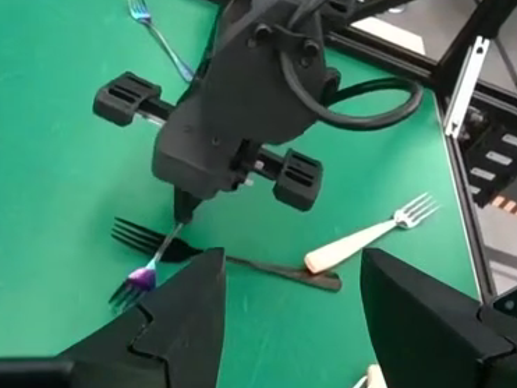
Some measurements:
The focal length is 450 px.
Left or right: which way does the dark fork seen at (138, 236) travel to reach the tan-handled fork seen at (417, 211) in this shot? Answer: right
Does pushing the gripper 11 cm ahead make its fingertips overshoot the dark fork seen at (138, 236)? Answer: no
